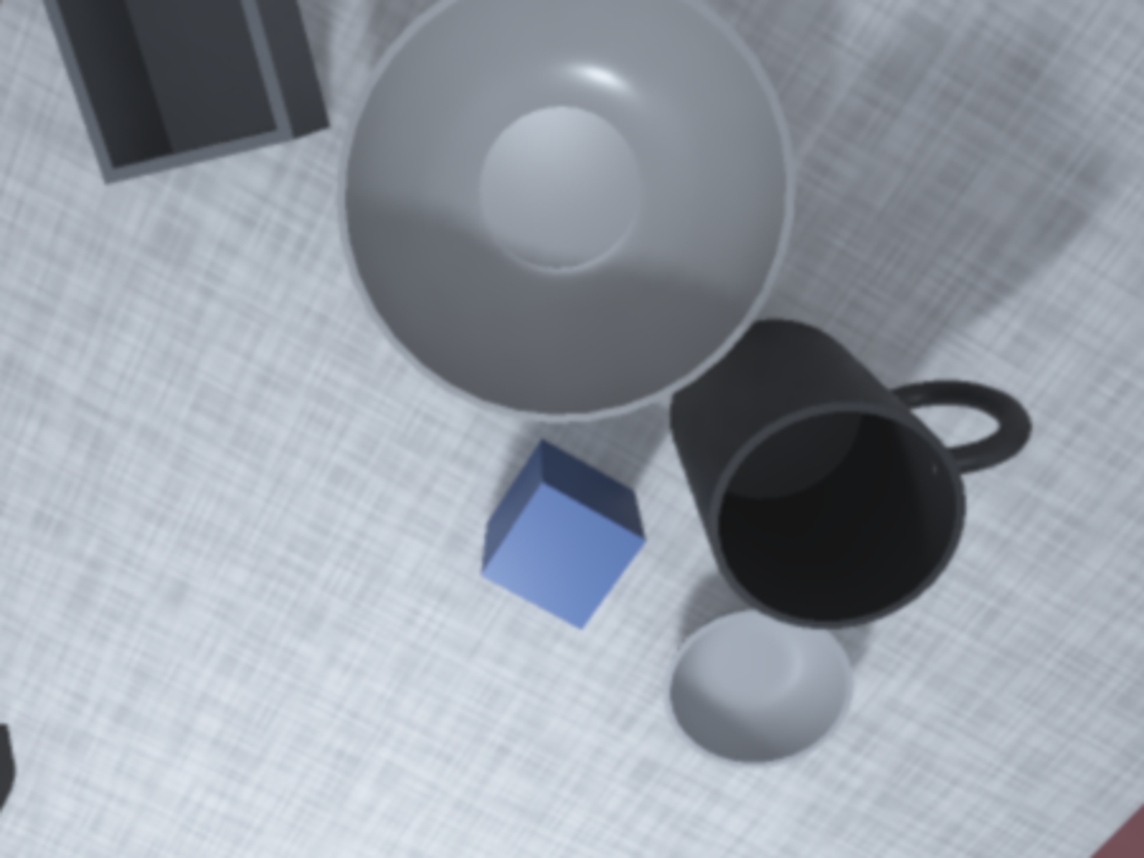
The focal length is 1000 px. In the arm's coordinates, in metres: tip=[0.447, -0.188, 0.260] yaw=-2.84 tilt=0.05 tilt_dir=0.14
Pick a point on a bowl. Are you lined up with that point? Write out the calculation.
Bowl: at (566, 191)
Spot straight below the gripper: (550, 214)
Offset right in the image ≈ 0.006 m
Offset up in the image ≈ 0.010 m
Image right, in the arm's axes = (cos(yaw), sin(yaw)) = (cos(-2.84), sin(-2.84)) = (-0.955, -0.297)
Image up, in the arm's axes = (-sin(yaw), cos(yaw)) = (0.297, -0.955)
Move = offset right × image right + offset up × image up = 0.006 × (-0.955, -0.297) + 0.010 × (0.297, -0.955) = (-0.003, -0.011) m
Target = tip + move = (0.447, -0.188) + (-0.003, -0.011) = (0.444, -0.199) m
Distance to move = √((-0.003)² + (-0.011)²) = 0.011 m
Lined up (within 0.02 m)? 0.011 < 0.02, so yes
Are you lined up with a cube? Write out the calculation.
Cube: at (561, 534)
Spot straight below the gripper: (550, 214)
Offset right in the image ≈ 0.007 m
Offset up in the image ≈ -0.116 m
Image right, in the arm's axes = (cos(yaw), sin(yaw)) = (cos(-2.84), sin(-2.84)) = (-0.955, -0.297)
Image up, in the arm's axes = (-sin(yaw), cos(yaw)) = (0.297, -0.955)
Move = offset right × image right + offset up × image up = 0.007 × (-0.955, -0.297) + (-0.116) × (0.297, -0.955) = (-0.041, 0.109) m
Target = tip + move = (0.447, -0.188) + (-0.041, 0.109) = (0.406, -0.079) m
Distance to move = √((-0.041)² + 0.109²) = 0.116 m
Lined up (within 0.02 m)? 0.116 ≥ 0.02, so no
